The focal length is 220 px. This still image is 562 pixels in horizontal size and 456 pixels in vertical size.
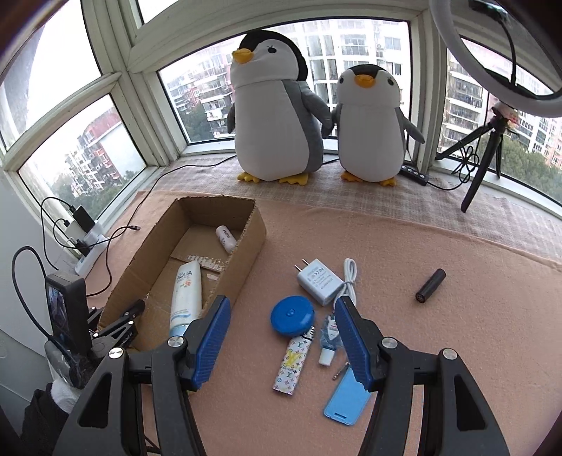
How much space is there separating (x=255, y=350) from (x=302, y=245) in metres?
0.158

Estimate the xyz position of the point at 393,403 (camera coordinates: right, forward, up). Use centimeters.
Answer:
(3.3, 4.4, -4.7)

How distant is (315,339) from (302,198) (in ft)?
0.786

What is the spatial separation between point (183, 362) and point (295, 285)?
212 millimetres

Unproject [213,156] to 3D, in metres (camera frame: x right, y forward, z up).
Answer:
(-0.196, 0.558, 0.247)

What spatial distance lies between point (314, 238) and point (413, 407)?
26.0 centimetres

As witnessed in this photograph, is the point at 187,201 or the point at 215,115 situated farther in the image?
the point at 215,115

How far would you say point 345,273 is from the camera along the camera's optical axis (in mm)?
251

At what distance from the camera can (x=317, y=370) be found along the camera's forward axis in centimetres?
20.1

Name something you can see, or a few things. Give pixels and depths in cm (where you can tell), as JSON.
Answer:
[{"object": "patterned stick", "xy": [293, 361], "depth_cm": 20.4}, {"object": "black cylinder", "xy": [430, 285], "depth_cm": 21.5}, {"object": "box", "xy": [253, 242], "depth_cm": 28.2}, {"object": "blue round case", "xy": [292, 314], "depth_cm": 22.9}, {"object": "small bottle", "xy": [330, 337], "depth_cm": 20.7}, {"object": "ring light", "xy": [488, 147]}]

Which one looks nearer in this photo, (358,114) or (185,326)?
(185,326)

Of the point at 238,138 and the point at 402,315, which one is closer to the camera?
the point at 402,315

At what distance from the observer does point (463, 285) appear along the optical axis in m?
0.214

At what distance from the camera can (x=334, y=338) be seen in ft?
0.676

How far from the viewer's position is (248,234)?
0.264 meters

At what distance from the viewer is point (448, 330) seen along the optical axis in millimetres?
188

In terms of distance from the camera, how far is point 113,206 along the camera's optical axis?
493mm

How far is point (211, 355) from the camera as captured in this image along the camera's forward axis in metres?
0.079
